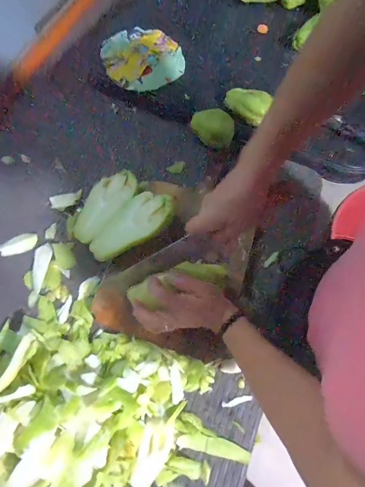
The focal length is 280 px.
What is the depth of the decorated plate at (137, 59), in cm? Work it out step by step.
Edges: (101, 59), (185, 59)
Physical span ≈ 21.0 cm
Span in pixels = 185 - 101 = 84 px
Depth = focal length × physical span / span in pixels = 280 × 21.0 / 84 = 70.0 cm
